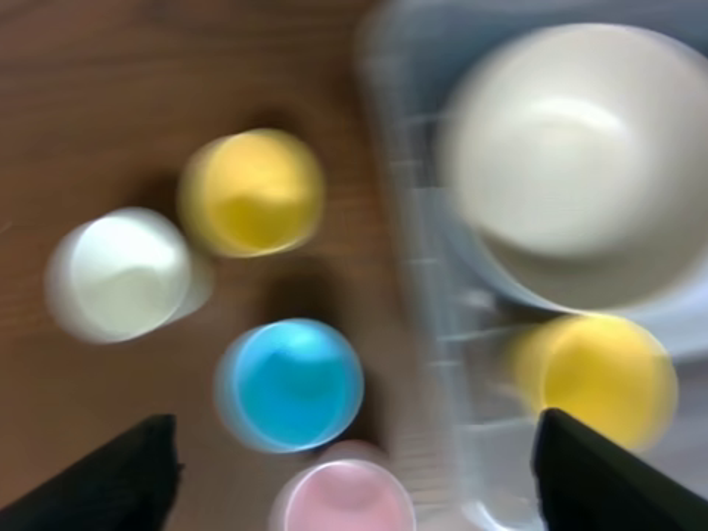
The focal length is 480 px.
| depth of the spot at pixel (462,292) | 365mm |
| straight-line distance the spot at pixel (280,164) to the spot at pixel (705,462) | 374mm |
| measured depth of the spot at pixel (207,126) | 390mm |
